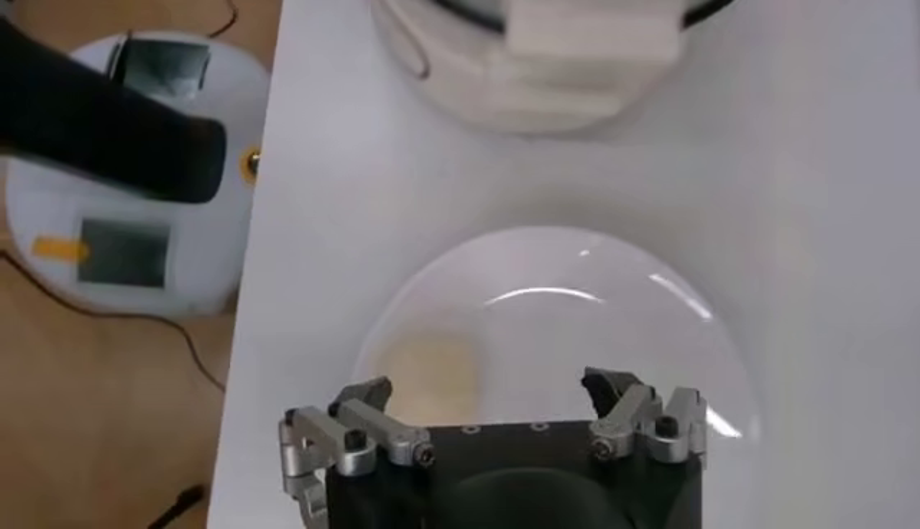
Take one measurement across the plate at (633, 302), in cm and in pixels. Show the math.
Physical size ≈ 29.0 cm
Opposite edges: (383, 313), (738, 356)
Apparent size = √((738 − 383)² + (356 − 313)²) = 358 px
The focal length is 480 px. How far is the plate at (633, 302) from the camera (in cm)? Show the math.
Depth = focal length × physical size / apparent size = 480 × 29.0 / 358 = 38.9 cm
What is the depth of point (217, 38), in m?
1.166
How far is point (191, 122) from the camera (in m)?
0.872
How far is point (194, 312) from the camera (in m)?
0.899
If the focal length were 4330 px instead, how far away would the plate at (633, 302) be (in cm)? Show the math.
Depth = focal length × physical size / apparent size = 4330 × 29.0 / 358 = 350.8 cm
